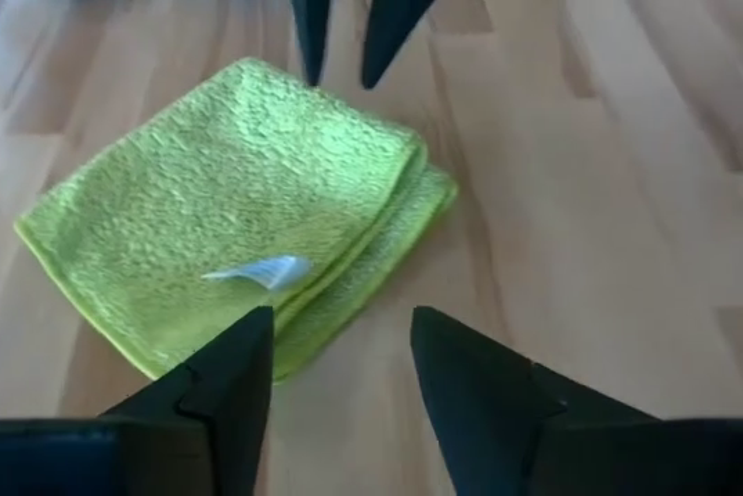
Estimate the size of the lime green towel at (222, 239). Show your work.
True span ≈ 16.4 cm
Endpoints: (105, 334), (374, 119)
Apparent span = √((374 − 105)² + (334 − 119)²) = 344 px
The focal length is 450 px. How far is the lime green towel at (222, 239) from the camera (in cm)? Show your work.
Distance from the camera = focal length × true span ÷ apparent span = 450 × 16.4 ÷ 344 = 21.5 cm
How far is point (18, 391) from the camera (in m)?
0.18
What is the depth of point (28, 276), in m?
0.21
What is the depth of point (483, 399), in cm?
7.3
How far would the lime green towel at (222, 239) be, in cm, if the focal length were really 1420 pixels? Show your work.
Distance from the camera = focal length × true span ÷ apparent span = 1420 × 16.4 ÷ 344 = 67.7 cm
